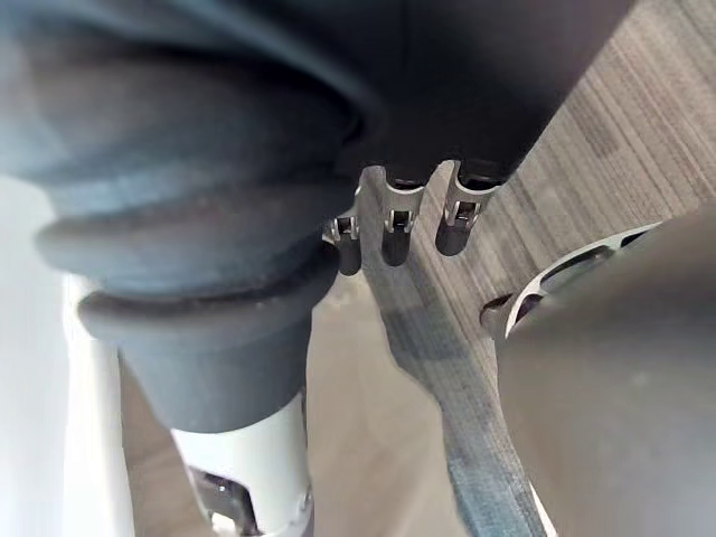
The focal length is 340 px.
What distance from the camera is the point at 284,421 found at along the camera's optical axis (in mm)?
69

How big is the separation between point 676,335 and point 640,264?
0.094 ft

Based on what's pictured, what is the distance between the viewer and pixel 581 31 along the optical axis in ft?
0.189

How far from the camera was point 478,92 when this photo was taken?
0.064 meters

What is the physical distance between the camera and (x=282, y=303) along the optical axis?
6.1cm

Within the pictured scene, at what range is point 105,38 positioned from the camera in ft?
0.138

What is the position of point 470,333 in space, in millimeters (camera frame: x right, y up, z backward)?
(194, -85, -546)

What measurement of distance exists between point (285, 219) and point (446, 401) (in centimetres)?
56.5

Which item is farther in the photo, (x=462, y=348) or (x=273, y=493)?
(x=462, y=348)

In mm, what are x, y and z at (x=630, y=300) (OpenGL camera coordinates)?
(88, -6, -106)

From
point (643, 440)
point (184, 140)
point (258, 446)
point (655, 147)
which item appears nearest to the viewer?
point (184, 140)

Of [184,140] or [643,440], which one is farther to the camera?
[643,440]

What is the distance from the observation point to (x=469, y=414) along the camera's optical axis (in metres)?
0.542

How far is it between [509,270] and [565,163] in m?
0.183

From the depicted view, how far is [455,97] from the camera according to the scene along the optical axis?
6.3 centimetres

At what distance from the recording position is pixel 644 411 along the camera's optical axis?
3.72 inches

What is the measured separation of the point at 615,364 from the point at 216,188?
0.400 ft

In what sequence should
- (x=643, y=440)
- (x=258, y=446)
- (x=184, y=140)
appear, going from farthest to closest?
(x=643, y=440) > (x=258, y=446) > (x=184, y=140)

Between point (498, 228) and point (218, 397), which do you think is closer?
point (218, 397)

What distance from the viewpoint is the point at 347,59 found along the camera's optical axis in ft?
0.154

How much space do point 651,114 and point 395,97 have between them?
0.657 meters

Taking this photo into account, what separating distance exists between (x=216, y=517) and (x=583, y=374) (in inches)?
4.58

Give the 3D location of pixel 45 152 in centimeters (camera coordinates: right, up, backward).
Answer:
(-4.3, 1.8, -4.7)
